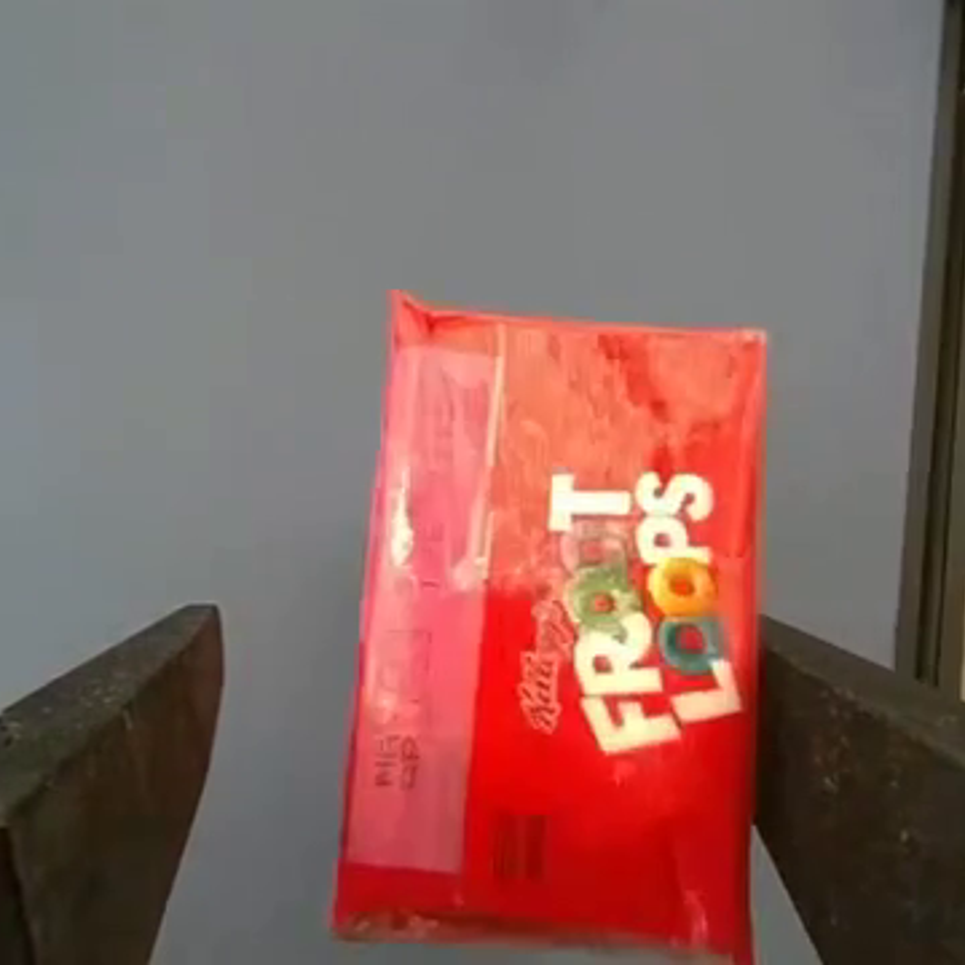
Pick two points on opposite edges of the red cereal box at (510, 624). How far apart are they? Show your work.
Physical span ~ 4.2 cm
Endpoints: (364, 616), (754, 639)
Span in the image = sqrt((754 - 364)**2 + (639 - 616)**2) = 391 px
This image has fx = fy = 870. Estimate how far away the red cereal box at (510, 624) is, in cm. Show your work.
Distance from the camera = focal length * physical span / span in the image = 870 * 4.2 / 391 = 9.3 cm
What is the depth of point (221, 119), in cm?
25.6
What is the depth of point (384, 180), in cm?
25.9
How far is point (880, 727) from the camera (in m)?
0.07
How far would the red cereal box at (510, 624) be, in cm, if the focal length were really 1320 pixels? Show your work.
Distance from the camera = focal length * physical span / span in the image = 1320 * 4.2 / 391 = 14.2 cm
